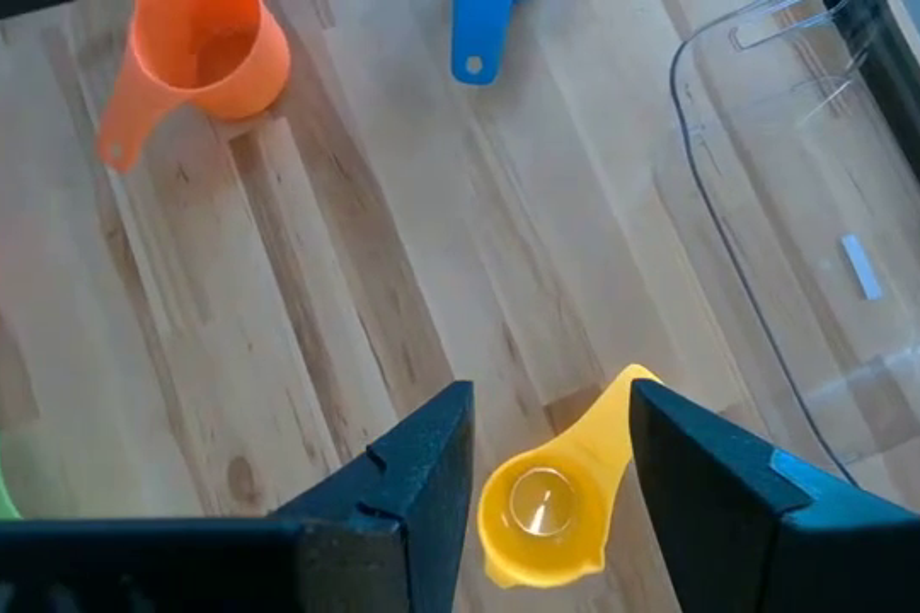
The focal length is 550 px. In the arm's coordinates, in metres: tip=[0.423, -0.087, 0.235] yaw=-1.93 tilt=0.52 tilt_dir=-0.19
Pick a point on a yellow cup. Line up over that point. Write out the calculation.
Yellow cup: pixel (551, 491)
Spot straight below the gripper: (560, 396)
Offset right in the picture ≈ -0.005 m
Offset up in the picture ≈ -0.057 m
Picture right, in the arm's axes = (cos(yaw), sin(yaw)) = (cos(-1.93), sin(-1.93)) = (-0.352, -0.936)
Picture up, in the arm's axes = (-sin(yaw), cos(yaw)) = (0.936, -0.352)
Move = offset right * picture right + offset up * picture up = -0.005 * (-0.352, -0.936) + (-0.057) * (0.936, -0.352) = (-0.052, 0.025) m
New position = tip + move = (0.423, -0.087) + (-0.052, 0.025) = (0.371, -0.062) m
Distance to move = sqrt((-0.052)^2 + 0.025^2) = 0.058 m
Lined up before moving (within 0.02 m)? 0.058 >= 0.02, so no
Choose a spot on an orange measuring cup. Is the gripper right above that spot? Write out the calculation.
Orange measuring cup: pixel (207, 50)
Spot straight below the gripper: (560, 396)
Offset right in the picture ≈ -0.246 m
Offset up in the picture ≈ 0.239 m
Picture right, in the arm's axes = (cos(yaw), sin(yaw)) = (cos(-1.93), sin(-1.93)) = (-0.352, -0.936)
Picture up, in the arm's axes = (-sin(yaw), cos(yaw)) = (0.936, -0.352)
Move = offset right * picture right + offset up * picture up = -0.246 * (-0.352, -0.936) + 0.239 * (0.936, -0.352) = (0.310, 0.146) m
New position = tip + move = (0.423, -0.087) + (0.310, 0.146) = (0.733, 0.059) m
Distance to move = sqrt(0.310^2 + 0.146^2) = 0.343 m
Lined up (within 0.02 m)? 0.343 >= 0.02, so no
